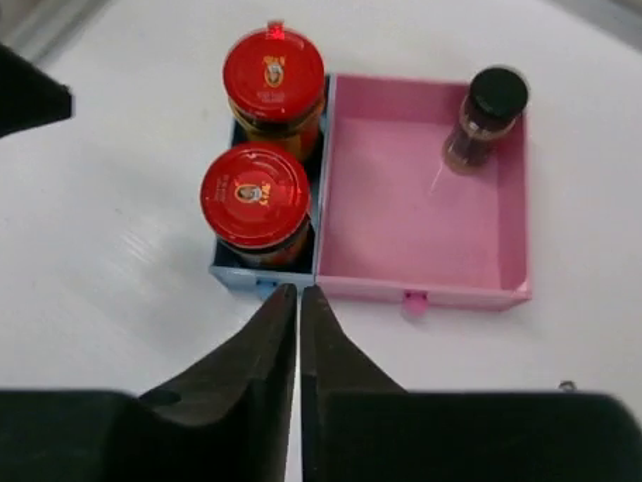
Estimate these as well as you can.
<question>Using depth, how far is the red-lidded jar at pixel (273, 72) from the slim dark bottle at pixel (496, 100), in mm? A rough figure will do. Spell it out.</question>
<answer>One hundred fifty-three millimetres</answer>
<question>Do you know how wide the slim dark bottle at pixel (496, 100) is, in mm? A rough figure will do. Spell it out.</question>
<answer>Thirty-seven millimetres</answer>
